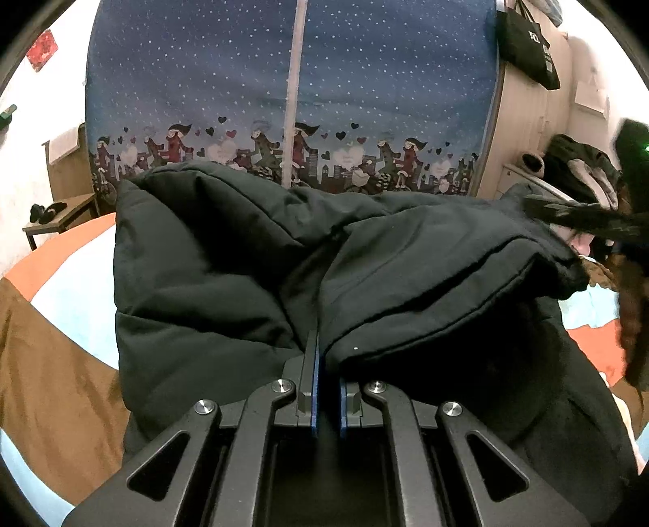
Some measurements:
Where along the depth axis is the black padded jacket at [252, 264], counting from the camera?
0.164 m
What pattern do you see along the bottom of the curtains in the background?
They have a row of cartoon-like figures with hearts above them.
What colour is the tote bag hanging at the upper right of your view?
Black
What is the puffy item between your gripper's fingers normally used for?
It is a padded garment worn to keep a person warm.
